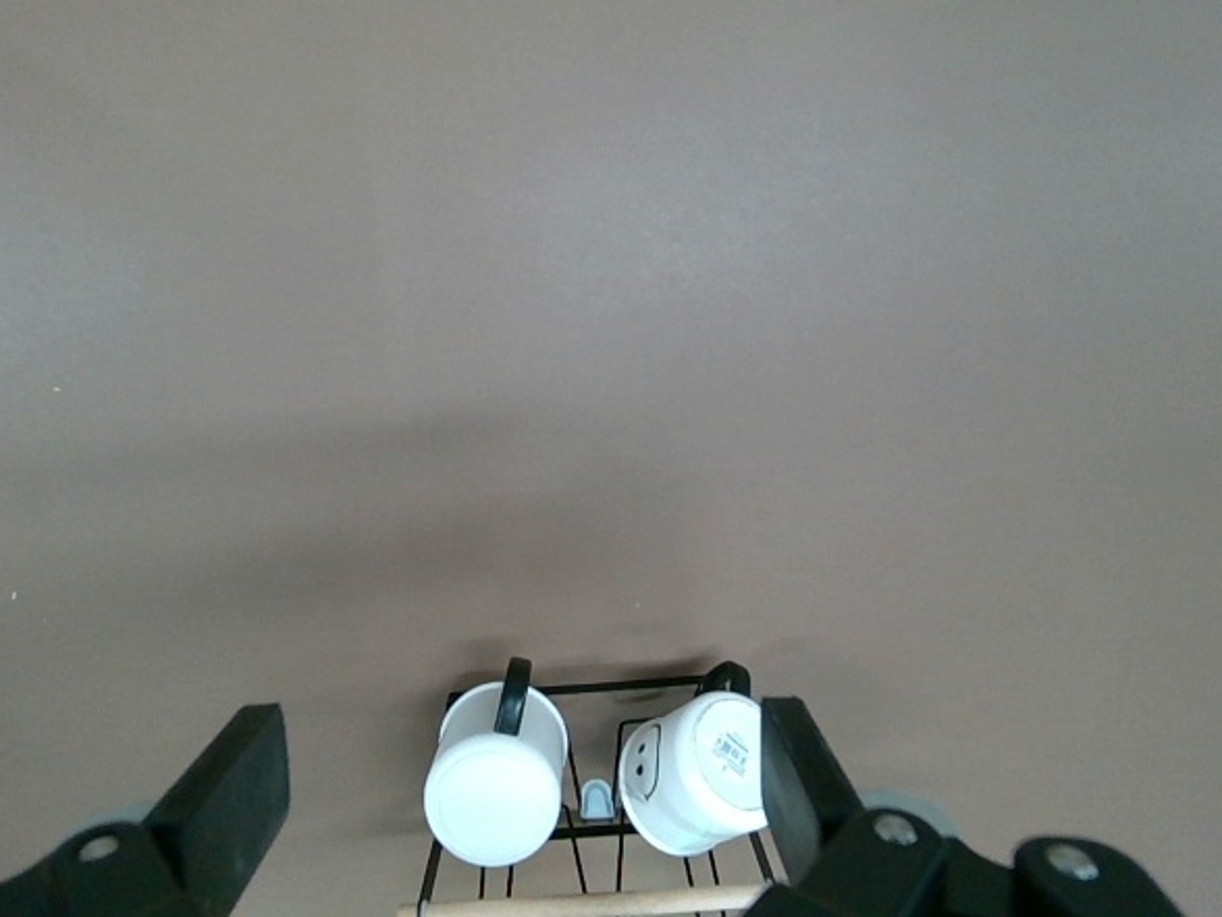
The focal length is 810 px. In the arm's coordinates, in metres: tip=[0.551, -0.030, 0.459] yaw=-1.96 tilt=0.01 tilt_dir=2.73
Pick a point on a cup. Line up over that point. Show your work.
Cup: at (493, 782)
Spot straight below the gripper: (559, 423)
Gap right in the picture ≈ -0.042 m
Gap up in the picture ≈ -0.214 m
Picture right, in the arm's axes = (cos(yaw), sin(yaw)) = (cos(-1.96), sin(-1.96)) = (-0.379, -0.925)
Picture up, in the arm's axes = (-sin(yaw), cos(yaw)) = (0.925, -0.379)
Move = gap right * picture right + gap up * picture up = -0.042 * (-0.379, -0.925) + (-0.214) * (0.925, -0.379) = (-0.182, 0.120) m
New position = tip + move = (0.551, -0.030) + (-0.182, 0.120) = (0.369, 0.090) m
Distance to move = sqrt((-0.182)^2 + 0.120^2) = 0.218 m
Lined up already (within 0.02 m)? 0.218 >= 0.02, so no
